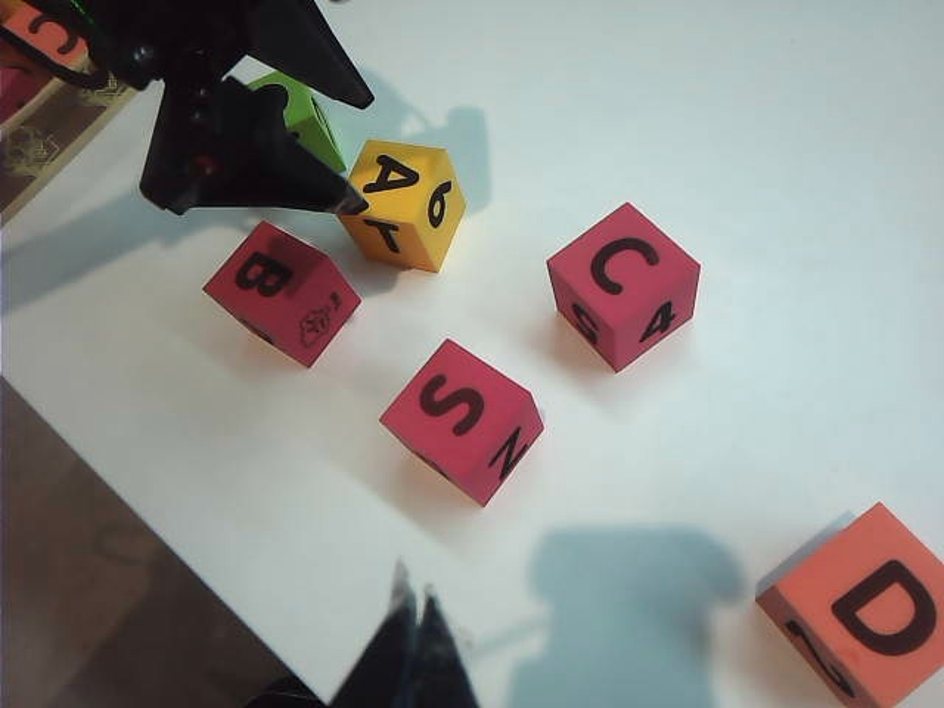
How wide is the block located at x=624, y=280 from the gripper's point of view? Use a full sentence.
For the block located at x=624, y=280, the width is 2.6 inches.
